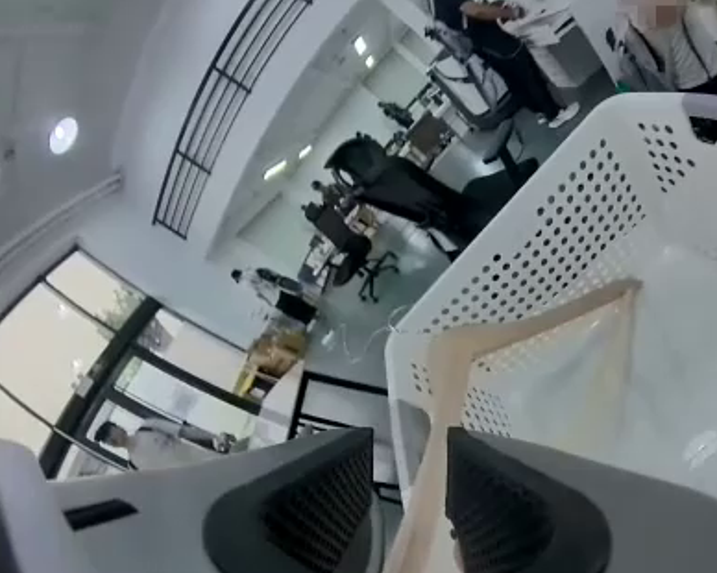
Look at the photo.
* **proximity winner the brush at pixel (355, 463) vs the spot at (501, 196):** Brush not visible
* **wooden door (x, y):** No wooden door in this image
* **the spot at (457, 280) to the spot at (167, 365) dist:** 5.01 m
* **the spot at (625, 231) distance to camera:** 0.23 m
